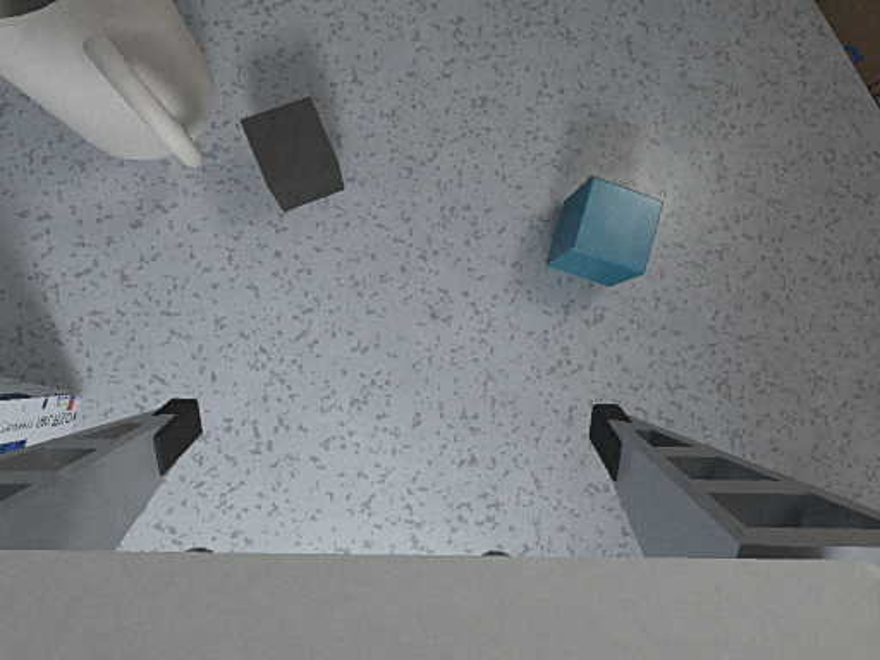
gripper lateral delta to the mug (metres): left 0.135
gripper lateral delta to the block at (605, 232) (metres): right 0.094
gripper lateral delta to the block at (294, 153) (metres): left 0.059
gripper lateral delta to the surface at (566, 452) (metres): right 0.082
